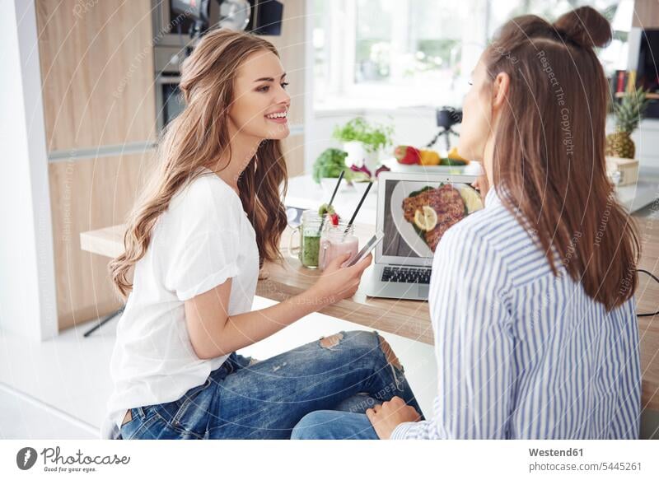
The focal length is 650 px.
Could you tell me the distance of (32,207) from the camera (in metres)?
1.98

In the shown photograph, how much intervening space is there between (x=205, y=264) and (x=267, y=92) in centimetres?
28

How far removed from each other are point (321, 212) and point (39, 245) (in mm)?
1180

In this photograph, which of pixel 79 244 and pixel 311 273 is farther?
pixel 79 244

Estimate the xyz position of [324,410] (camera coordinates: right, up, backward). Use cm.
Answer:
(-1, -25, -95)

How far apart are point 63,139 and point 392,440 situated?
1629 millimetres

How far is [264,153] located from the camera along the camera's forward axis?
1.12 meters

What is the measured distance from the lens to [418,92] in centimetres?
343

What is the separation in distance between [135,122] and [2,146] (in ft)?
1.43

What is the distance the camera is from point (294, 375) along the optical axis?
1.00m

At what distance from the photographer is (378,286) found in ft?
3.51

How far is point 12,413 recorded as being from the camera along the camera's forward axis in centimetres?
157

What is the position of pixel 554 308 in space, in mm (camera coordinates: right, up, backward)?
(235, -71, -674)

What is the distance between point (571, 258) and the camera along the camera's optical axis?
2.29 feet

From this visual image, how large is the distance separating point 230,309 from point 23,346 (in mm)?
1389

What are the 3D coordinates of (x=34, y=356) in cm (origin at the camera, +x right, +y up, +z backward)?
(-90, -36, -197)

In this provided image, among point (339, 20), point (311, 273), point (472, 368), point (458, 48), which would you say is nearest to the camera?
point (472, 368)

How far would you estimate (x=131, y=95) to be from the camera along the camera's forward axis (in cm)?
221

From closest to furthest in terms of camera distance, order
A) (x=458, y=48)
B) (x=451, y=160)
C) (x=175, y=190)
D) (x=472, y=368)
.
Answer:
1. (x=472, y=368)
2. (x=175, y=190)
3. (x=451, y=160)
4. (x=458, y=48)

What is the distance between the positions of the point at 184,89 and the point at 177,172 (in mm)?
135

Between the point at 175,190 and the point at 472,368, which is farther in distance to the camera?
the point at 175,190

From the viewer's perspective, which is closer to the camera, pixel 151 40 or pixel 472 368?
pixel 472 368

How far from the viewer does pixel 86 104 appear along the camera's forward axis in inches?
81.7
